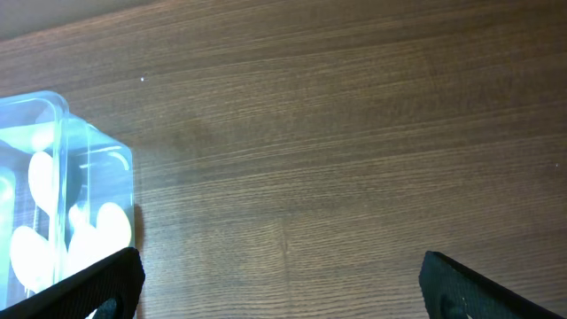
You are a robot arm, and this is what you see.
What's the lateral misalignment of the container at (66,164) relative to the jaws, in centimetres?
left: 15.5 centimetres
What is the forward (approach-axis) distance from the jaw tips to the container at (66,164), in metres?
about 0.111 metres
